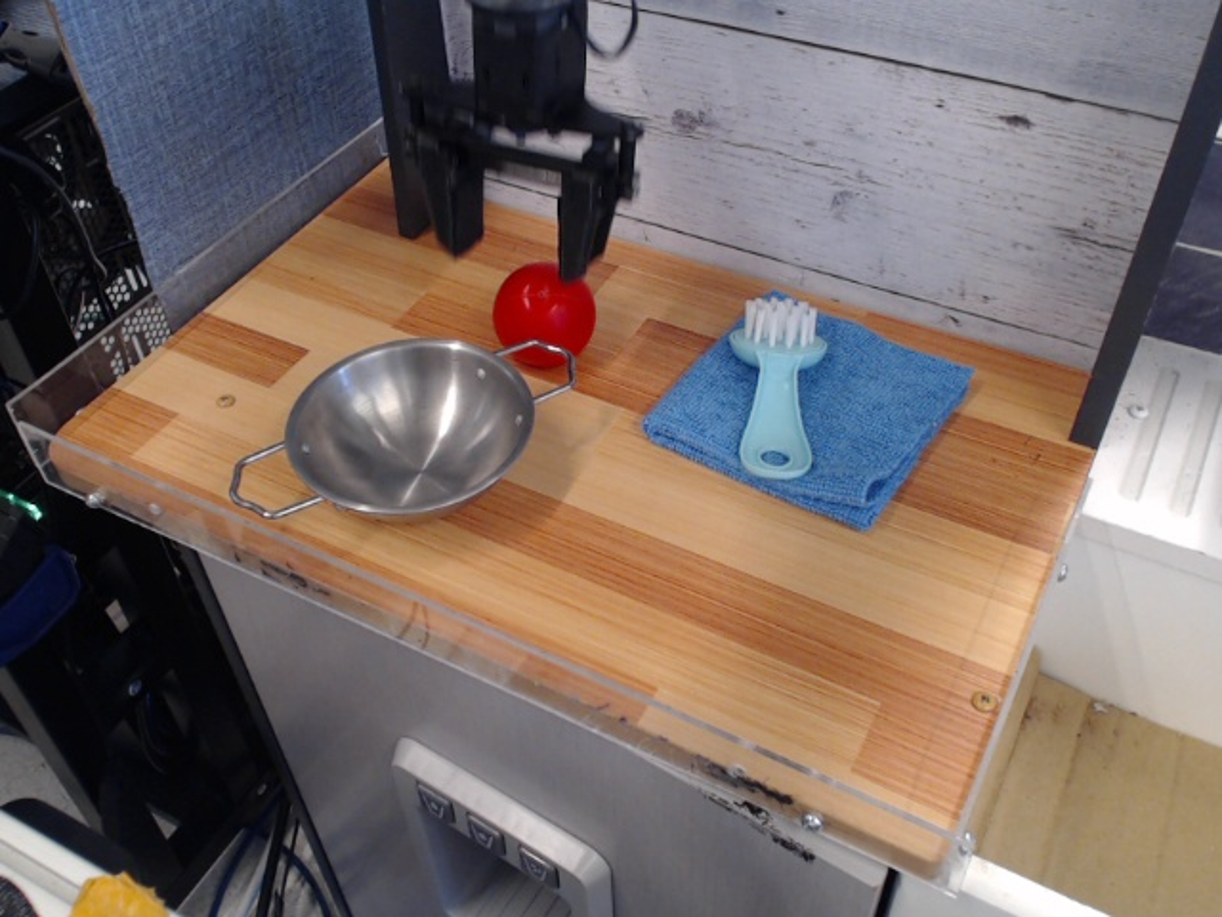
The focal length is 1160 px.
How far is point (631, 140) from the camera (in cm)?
44.3
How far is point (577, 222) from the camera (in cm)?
46.2
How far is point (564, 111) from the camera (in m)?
0.46
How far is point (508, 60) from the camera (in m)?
0.43
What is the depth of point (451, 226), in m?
0.49
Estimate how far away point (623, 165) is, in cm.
45.2
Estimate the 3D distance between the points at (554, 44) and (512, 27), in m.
0.02
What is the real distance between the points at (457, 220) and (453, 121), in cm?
4.1
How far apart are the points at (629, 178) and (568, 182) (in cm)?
2.4
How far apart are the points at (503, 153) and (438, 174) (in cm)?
2.9
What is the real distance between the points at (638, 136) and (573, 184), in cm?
3.1
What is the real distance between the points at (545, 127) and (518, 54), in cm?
2.9
